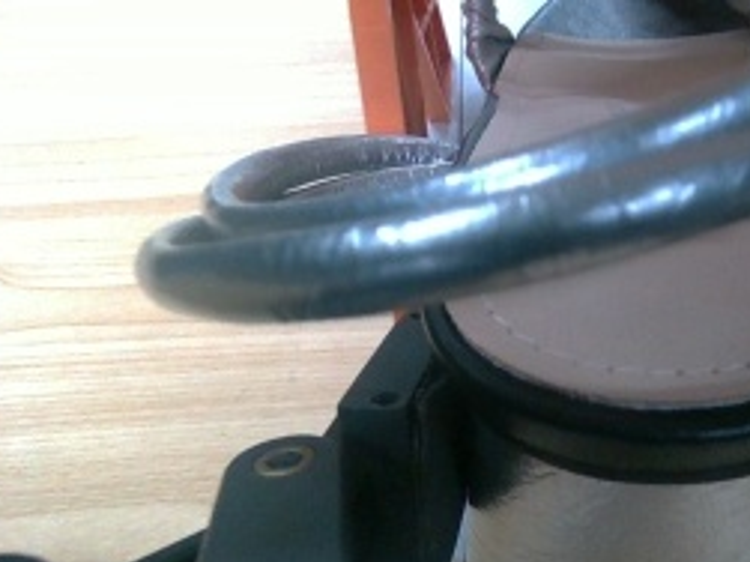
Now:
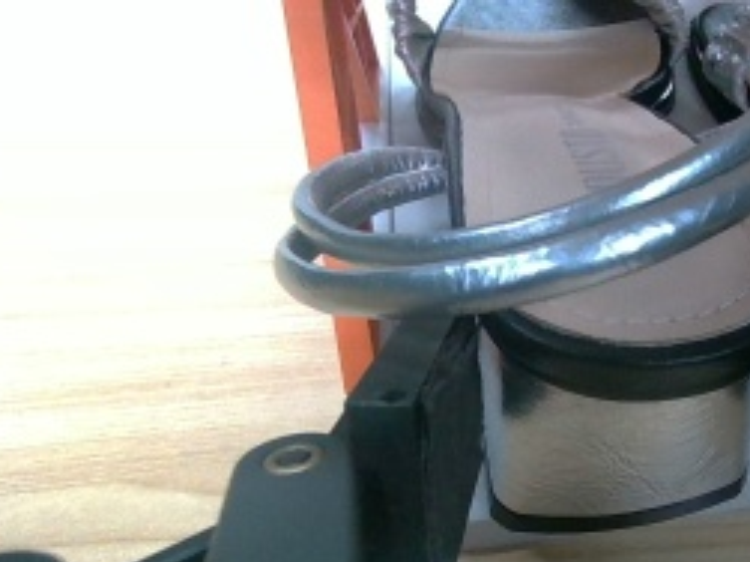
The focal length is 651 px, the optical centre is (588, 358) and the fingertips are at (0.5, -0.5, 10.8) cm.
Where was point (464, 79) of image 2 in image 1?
[534, 79]
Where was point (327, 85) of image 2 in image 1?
[394, 97]
